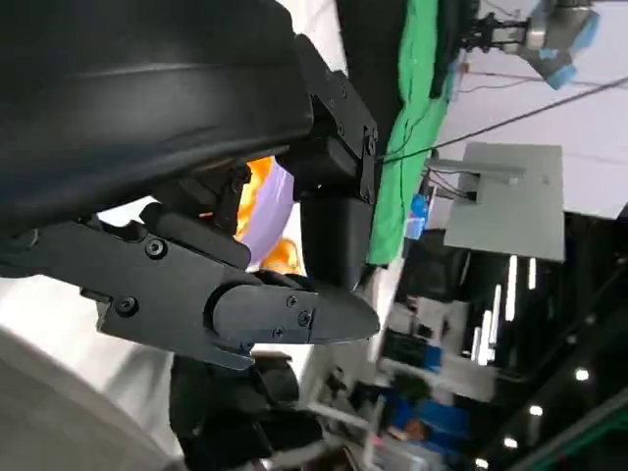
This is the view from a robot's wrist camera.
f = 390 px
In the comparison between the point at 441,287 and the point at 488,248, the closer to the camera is the point at 488,248.
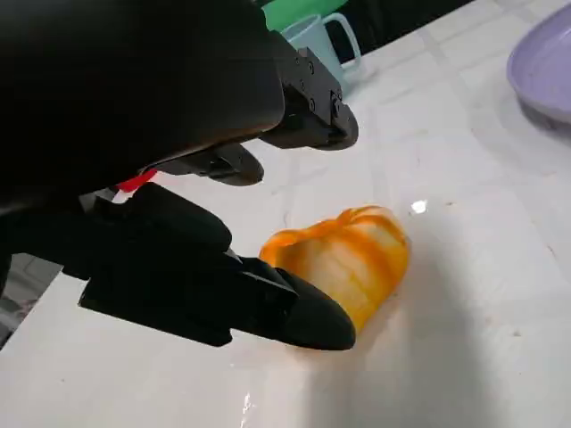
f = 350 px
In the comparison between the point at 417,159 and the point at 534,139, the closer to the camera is the point at 534,139.
